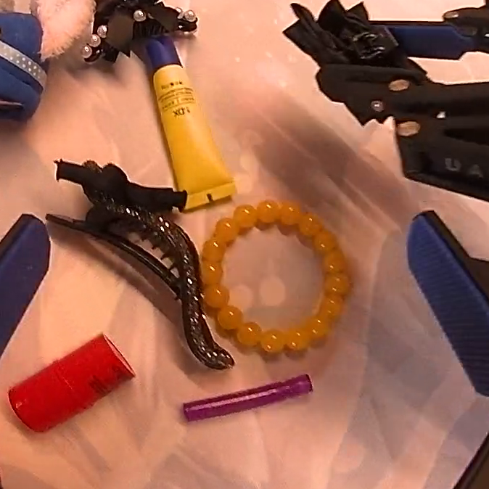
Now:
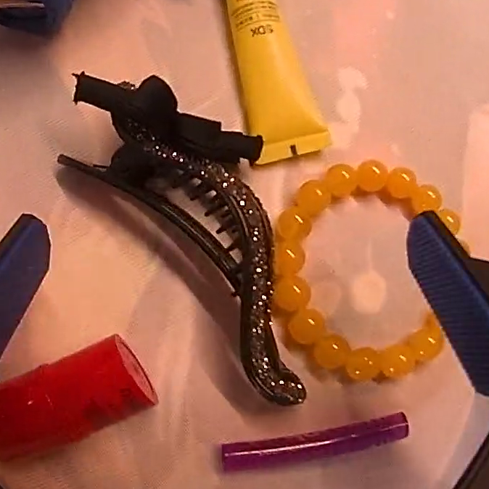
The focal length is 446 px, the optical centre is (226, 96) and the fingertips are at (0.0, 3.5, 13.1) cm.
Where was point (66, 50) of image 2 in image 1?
[38, 132]
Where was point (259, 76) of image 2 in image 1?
[182, 147]
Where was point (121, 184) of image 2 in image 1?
[93, 232]
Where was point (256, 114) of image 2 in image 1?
[181, 174]
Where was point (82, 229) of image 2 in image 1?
[68, 265]
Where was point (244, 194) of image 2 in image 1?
[176, 232]
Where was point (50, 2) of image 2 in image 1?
[26, 102]
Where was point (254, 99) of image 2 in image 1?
[179, 163]
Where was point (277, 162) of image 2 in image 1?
[199, 207]
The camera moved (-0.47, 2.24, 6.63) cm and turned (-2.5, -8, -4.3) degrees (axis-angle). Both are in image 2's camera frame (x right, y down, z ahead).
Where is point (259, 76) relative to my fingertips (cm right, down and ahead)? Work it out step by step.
Match in image 1: (182, 147)
Lens distortion: small
With the camera's turn undone = (182, 147) rotated by (2.5, 8, 4.3) degrees = (241, 126)
Disparity in y = 126 - 76 = 50 px
Pixels from centre = 126 - 96 = 30 px
Depth = (focal length * move down - pixels from centre * move ahead) / disparity = (446 * 2.24 - 30 * 6.63) / 50 = (999.04 - 198.9) / 50 = 800.14 / 50 = 16.0 cm
Right of the camera = (x - centre x) * depth / focal length = (259 - 226) * 16.0 / 446 = 1.2 cm
Down from the camera = (y - centre y) * depth / focal length = (76 - 96) * 16.0 / 446 = -0.7 cm
Offset = (right, down, depth) - fingertips = (1.2, -0.7, 16.0) - (0.0, 3.5, 13.1) = (1.2, -4.2, 2.9) cm
Between the fingers? no
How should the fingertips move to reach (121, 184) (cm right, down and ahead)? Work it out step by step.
Match in image 1: (93, 232)
Lens distortion: too large to triangulate
Depth ≈ 13.8 cm
Right of the camera ≈ -3.4 cm
Down from the camera ≈ 2.8 cm
Offset = (right, down, depth) - fingertips = (-3.4, 2.8, 13.8) - (0.0, 3.5, 13.1) = (-3.4, -0.7, 0.7) cm
Between the fingers? maybe
